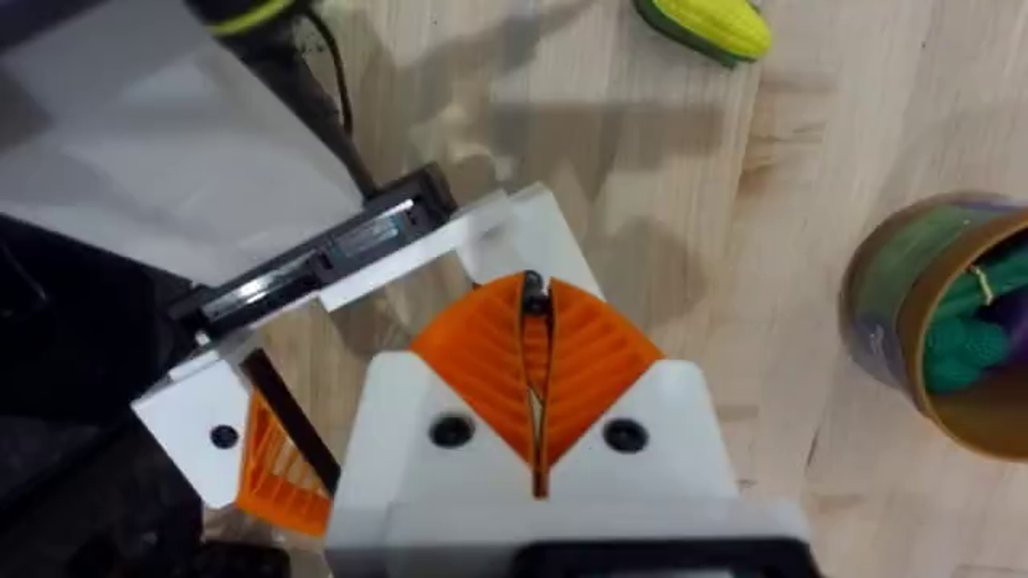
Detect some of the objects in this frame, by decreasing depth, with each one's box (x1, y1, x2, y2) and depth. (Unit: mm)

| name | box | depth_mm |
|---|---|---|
| green toy | [924, 250, 1028, 393] | 336 |
| brown cup | [842, 193, 1028, 461] | 324 |

